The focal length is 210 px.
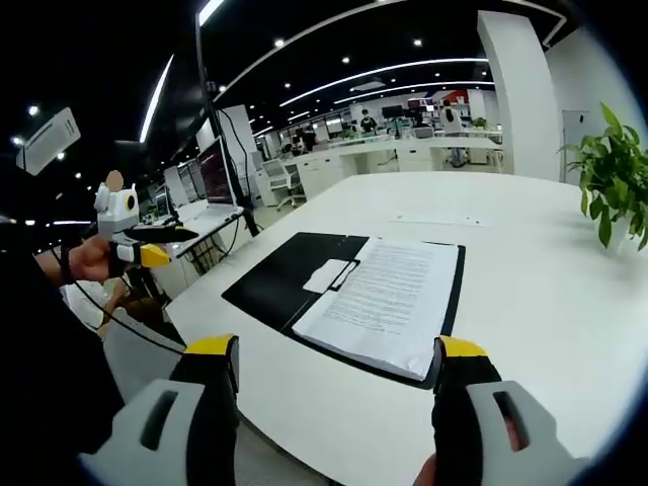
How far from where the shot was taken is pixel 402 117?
176.94 inches

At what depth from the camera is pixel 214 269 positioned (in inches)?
24.17

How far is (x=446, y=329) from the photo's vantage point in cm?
25.5

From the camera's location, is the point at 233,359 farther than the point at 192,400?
Yes

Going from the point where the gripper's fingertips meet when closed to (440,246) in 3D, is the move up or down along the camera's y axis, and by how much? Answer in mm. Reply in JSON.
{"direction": "up", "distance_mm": 65}

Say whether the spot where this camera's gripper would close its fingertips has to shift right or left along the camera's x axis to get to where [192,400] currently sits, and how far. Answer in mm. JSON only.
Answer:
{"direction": "left", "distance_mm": 71}

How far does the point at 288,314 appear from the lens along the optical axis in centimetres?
37.1

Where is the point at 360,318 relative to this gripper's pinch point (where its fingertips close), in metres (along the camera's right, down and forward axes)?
(0.040, 0.044, 0.184)

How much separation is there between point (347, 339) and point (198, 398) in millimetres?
233

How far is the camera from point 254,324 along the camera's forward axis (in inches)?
14.41

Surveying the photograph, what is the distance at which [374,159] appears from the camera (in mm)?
3542

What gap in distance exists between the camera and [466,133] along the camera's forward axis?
3349 mm

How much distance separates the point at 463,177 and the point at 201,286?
1.097m

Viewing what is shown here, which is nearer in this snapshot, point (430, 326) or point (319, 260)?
point (430, 326)

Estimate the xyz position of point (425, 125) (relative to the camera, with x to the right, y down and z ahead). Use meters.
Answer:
(2.006, -2.636, 3.717)

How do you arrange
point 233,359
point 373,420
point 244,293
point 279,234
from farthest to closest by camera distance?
point 279,234 → point 244,293 → point 373,420 → point 233,359

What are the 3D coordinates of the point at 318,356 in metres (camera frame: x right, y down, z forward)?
(-0.019, 0.156, 0.279)

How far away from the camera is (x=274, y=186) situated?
331.2 centimetres

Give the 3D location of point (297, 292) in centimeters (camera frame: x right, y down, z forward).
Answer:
(-7.0, 8.8, 42.1)

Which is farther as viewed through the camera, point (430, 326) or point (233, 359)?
point (430, 326)

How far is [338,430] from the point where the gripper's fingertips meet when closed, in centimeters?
15.4

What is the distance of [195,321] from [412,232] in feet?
1.871

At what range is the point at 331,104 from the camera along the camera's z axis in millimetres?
5047

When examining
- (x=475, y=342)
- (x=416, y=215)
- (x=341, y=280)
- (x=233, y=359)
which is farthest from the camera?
(x=416, y=215)

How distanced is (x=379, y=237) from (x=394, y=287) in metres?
0.203

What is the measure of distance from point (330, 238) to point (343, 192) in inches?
17.38

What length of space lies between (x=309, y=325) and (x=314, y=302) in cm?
6.8
